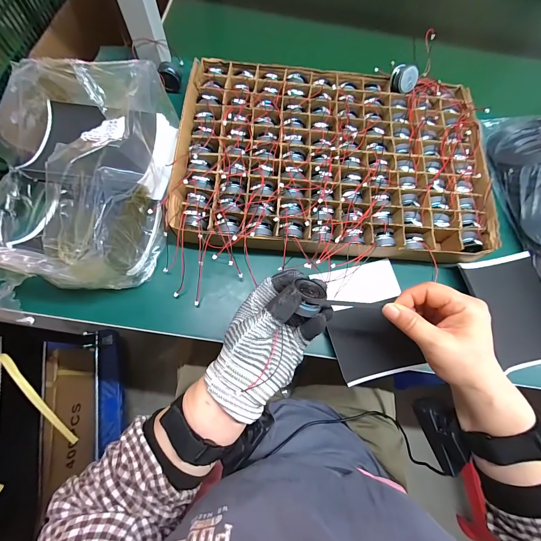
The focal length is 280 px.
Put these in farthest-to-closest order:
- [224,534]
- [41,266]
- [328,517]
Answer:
[41,266]
[328,517]
[224,534]

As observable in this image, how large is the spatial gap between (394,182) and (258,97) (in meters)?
0.229

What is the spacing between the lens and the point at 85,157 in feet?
0.828

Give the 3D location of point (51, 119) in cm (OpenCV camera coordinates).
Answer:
(-27.7, -19.1, 35.6)

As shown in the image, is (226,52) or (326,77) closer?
(326,77)

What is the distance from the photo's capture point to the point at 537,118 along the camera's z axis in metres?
0.439

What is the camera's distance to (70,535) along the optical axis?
0.703 ft

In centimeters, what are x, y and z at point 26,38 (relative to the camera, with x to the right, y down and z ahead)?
(-64.8, -61.5, 74.6)

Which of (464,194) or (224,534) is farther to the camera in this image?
(464,194)

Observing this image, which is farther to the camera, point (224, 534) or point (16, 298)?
point (16, 298)

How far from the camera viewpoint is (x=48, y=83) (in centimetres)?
33.8

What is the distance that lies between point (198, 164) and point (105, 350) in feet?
2.482

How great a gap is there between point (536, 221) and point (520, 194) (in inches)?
1.81

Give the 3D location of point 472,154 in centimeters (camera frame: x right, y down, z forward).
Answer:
(29.2, -16.8, 40.6)

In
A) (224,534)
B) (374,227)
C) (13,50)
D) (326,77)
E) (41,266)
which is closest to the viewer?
(224,534)

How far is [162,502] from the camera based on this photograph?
249mm

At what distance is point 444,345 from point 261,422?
192 millimetres

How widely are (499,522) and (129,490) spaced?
336 mm

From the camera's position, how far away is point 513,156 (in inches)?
16.92

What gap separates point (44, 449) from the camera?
613 mm

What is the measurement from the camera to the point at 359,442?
400 mm

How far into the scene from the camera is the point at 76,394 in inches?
29.24

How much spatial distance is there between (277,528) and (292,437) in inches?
7.18
